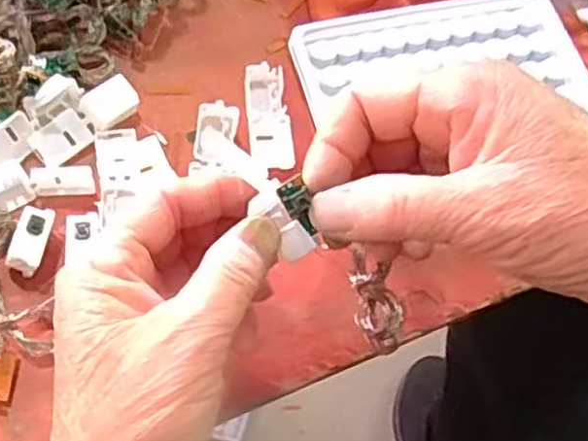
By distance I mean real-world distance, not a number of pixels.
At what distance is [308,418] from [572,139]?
651mm

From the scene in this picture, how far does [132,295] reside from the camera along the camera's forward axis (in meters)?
0.218

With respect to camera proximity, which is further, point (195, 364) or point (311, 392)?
point (311, 392)

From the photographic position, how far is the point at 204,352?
208 millimetres

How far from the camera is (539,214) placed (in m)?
0.224

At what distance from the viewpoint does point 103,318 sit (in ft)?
0.687

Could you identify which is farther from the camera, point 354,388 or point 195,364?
point 354,388

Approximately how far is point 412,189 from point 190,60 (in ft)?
0.569

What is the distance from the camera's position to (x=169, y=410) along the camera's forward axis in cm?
19.7

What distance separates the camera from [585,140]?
22.9 cm

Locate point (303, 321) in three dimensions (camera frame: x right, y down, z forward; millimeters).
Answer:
(3, 44, 309)

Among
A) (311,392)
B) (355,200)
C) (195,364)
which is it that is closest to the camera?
(195,364)

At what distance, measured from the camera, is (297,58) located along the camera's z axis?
35.8cm

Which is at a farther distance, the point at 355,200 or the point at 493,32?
the point at 493,32

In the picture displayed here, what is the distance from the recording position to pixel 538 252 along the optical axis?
0.227m

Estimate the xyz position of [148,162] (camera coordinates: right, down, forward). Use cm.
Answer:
(-6.8, -2.7, 32.3)

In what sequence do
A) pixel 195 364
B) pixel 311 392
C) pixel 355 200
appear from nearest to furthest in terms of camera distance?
pixel 195 364 → pixel 355 200 → pixel 311 392

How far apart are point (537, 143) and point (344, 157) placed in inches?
2.31

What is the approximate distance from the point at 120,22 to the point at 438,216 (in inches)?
8.00

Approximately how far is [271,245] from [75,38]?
18.5 centimetres

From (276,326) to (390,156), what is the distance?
0.087 m

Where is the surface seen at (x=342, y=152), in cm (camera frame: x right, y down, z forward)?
(1.5, -2.3, 25.4)

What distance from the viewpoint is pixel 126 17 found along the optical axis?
352 mm
